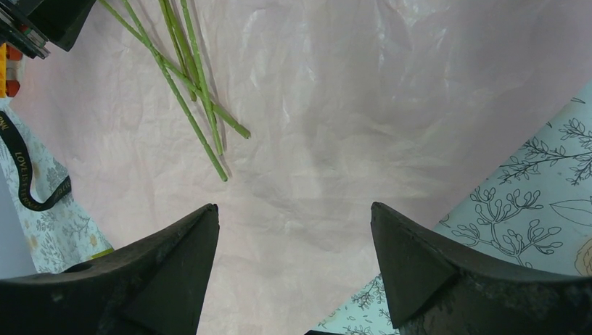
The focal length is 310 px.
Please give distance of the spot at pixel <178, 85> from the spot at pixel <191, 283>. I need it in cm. 24.1cm
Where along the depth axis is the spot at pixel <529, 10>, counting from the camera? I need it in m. 0.162m
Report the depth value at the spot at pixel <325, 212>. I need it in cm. 24.8cm
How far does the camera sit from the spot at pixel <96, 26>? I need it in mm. 356mm
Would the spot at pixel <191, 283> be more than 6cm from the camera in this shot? Yes
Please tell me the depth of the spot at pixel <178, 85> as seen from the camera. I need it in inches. 12.0in
